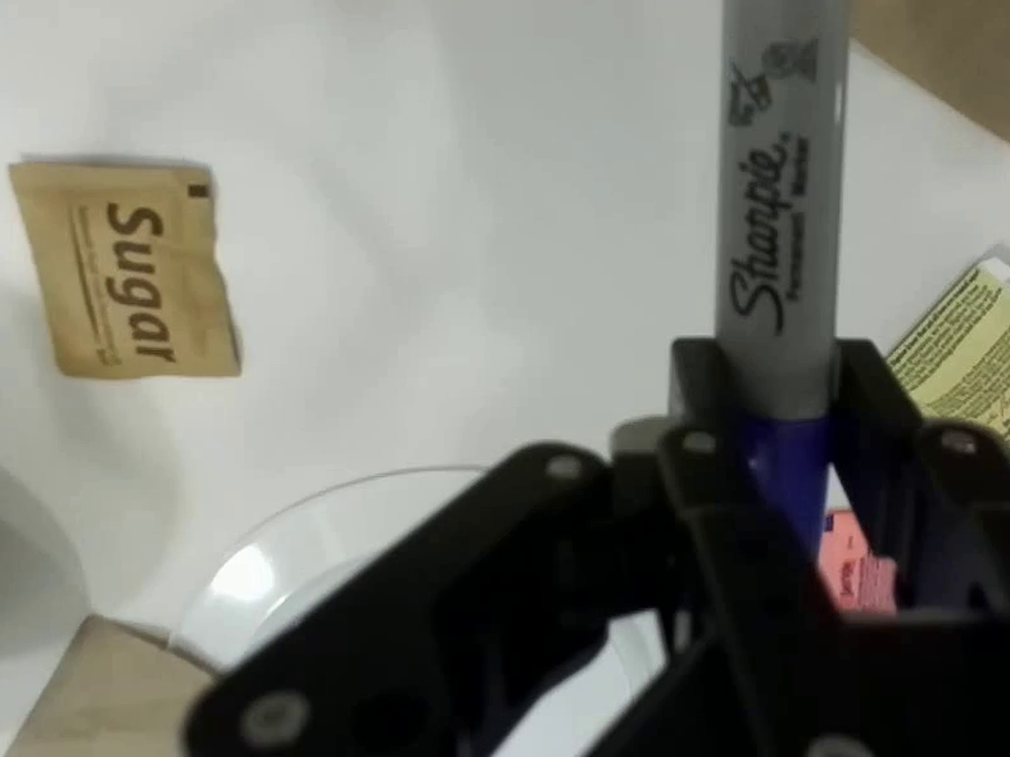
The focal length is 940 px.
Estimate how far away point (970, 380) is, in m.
0.314
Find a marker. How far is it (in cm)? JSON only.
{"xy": [780, 166], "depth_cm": 15.1}
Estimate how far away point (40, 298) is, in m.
0.259
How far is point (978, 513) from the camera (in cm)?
10.4
